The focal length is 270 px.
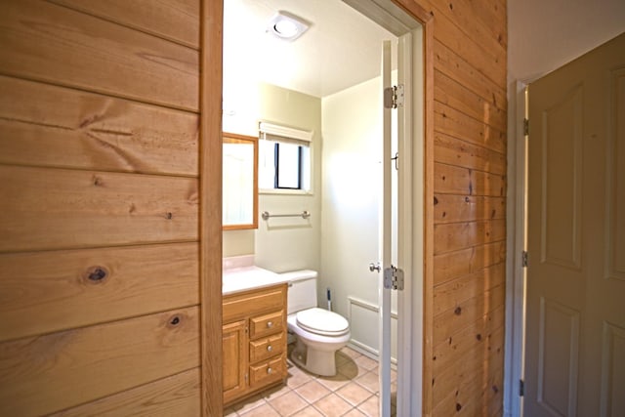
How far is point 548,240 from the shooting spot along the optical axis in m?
1.54

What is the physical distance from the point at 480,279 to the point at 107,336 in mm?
1639

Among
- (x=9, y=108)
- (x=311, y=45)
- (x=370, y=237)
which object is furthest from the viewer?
(x=370, y=237)

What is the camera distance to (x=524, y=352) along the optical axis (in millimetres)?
1693

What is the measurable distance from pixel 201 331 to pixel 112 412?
0.20 metres

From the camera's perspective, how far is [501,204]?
1692 mm

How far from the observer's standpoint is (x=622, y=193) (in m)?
1.19

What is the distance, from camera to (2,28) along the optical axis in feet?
1.38

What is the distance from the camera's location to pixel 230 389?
186cm

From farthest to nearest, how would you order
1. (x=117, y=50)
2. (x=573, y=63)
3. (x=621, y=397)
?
(x=573, y=63)
(x=621, y=397)
(x=117, y=50)

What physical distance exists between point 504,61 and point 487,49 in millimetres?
266

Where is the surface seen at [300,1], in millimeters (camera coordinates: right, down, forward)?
(-69, -1173, 1524)

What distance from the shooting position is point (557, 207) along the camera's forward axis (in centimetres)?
149

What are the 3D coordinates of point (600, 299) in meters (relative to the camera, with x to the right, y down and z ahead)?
(1.35, 0.43, 1.26)

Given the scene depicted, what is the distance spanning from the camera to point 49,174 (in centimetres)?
46

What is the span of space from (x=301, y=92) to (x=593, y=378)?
292cm

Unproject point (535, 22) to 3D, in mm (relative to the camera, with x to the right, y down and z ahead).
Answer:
(1354, -1126, 1633)

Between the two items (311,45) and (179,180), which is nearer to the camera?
(179,180)

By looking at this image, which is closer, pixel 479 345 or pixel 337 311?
pixel 479 345

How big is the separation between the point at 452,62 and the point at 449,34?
0.12 meters

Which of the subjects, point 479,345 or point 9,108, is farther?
point 479,345

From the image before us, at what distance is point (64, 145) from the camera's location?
1.54ft

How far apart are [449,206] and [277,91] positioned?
204 cm
